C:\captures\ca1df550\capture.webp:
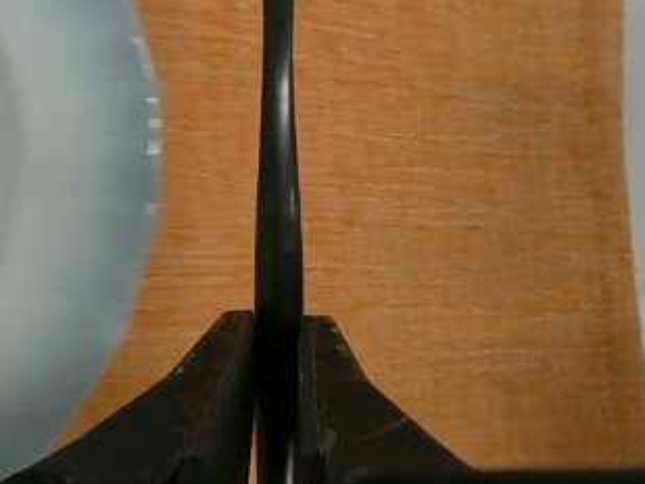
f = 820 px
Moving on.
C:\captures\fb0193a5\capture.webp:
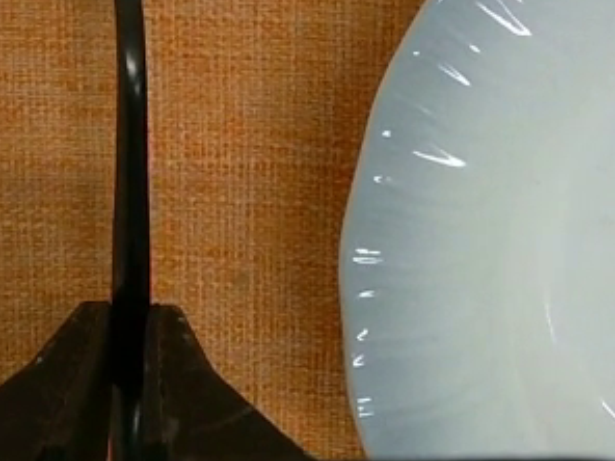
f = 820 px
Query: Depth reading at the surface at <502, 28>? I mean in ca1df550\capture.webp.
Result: 25.5 cm
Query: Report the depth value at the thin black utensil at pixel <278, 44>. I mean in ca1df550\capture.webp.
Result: 14.2 cm
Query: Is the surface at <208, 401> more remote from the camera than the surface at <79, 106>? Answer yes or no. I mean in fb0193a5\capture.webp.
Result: no
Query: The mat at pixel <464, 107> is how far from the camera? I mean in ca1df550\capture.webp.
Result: 25.1 cm
